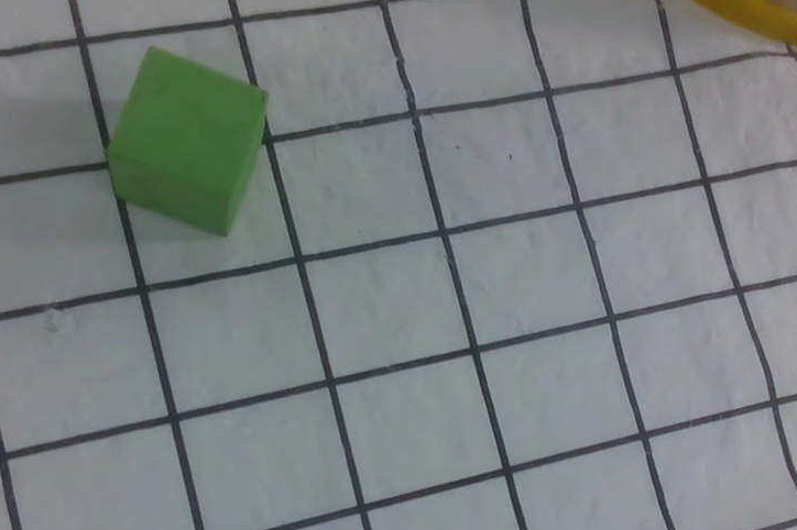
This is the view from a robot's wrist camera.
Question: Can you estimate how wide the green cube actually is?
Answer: 38 mm

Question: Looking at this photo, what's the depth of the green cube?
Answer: 278 mm

